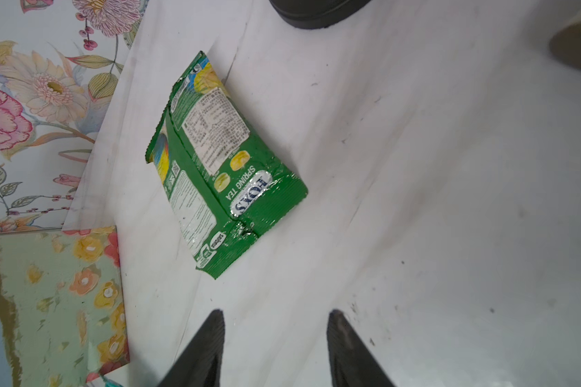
Q1. Alignment to the green packet at (232, 189), two components please: lateral and vertical. Use cm. No need to be exact. Spell it out.
A1. left three centimetres / up one centimetre

